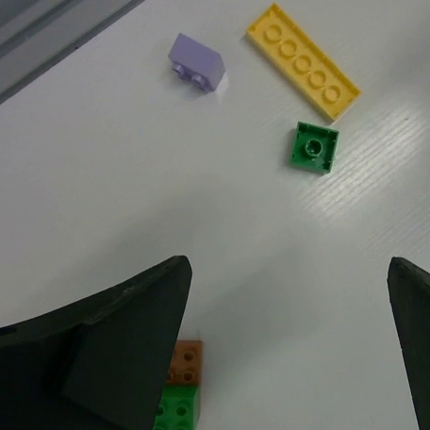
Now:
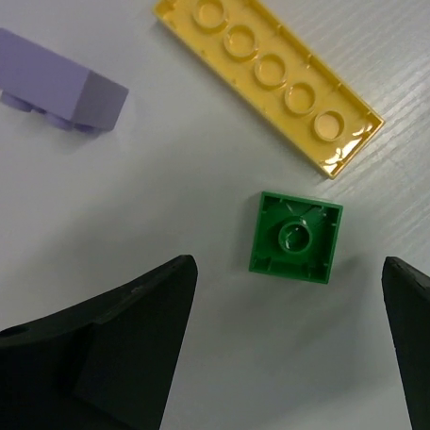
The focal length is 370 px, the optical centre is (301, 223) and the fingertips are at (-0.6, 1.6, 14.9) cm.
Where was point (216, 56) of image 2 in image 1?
[275, 54]
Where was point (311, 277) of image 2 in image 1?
[322, 167]
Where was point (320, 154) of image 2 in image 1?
[328, 108]
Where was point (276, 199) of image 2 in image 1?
[305, 126]
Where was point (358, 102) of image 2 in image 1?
[348, 82]
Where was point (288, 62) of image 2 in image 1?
[312, 60]
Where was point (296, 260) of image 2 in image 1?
[314, 159]
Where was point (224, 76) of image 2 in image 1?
[279, 65]
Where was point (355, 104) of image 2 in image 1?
[346, 84]
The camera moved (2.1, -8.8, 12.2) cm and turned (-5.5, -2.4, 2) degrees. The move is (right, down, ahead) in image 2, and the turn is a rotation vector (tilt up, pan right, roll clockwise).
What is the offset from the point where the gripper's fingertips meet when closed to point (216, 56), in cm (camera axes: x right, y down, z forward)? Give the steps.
Match in image 1: (275, 54)
Lens distortion: small
With the camera's turn undone = (275, 54) rotated by (5.5, 2.4, -2) degrees = (283, 10)
Parallax in x = 283 − 216 = 67 px
Pixels from centre = 283 − 301 = -18 px
Depth = (focal length × move right − pixels from centre × move ahead) ÷ parallax = (370 × 2.1 − (-18) × 12.2) ÷ 67 = (777 − (-219.6)) ÷ 67 = 996.6 ÷ 67 = 14.9 cm
Right of the camera = (x − centre x) × depth ÷ focal length = (216 − 301) × 14.9 ÷ 370 = -3.4 cm
Down from the camera = (y − centre y) × depth ÷ focal length = (56 − 223) × 14.9 ÷ 370 = -6.7 cm
From the fingertips = (right, down, depth) − fingertips = (-3.4, -6.7, 14.9) − (-0.6, 1.6, 14.9) = (-2.8, -8.3, 0.0) cm
If I closed now, would that point be between the fingertips? no
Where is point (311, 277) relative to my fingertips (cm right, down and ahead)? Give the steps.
Match in image 1: (322, 167)
Lens distortion: small
With the camera's turn undone = (322, 167) rotated by (5.5, 2.4, -2) degrees = (336, 129)
Parallax in y = 129 − 277 = -148 px
Pixels from centre = 129 − 223 = -94 px
Depth = (focal length × move down − pixels from centre × move ahead) ÷ parallax = (370 × (-8.8) − (-94) × 12.2) ÷ (-148) = (-3256 − (-1146.8)) ÷ (-148) = -2109.2 ÷ (-148) = 14.3 cm
Right of the camera = (x − centre x) × depth ÷ focal length = (311 − 301) × 14.3 ÷ 370 = 0.4 cm
Down from the camera = (y − centre y) × depth ÷ focal length = (277 − 223) × 14.3 ÷ 370 = 2.1 cm
From the fingertips = (right, down, depth) − fingertips = (0.4, 2.1, 14.3) − (-0.6, 1.6, 14.9) = (1.0, 0.5, -0.6) cm
If I closed now, would that point be between the fingertips? yes
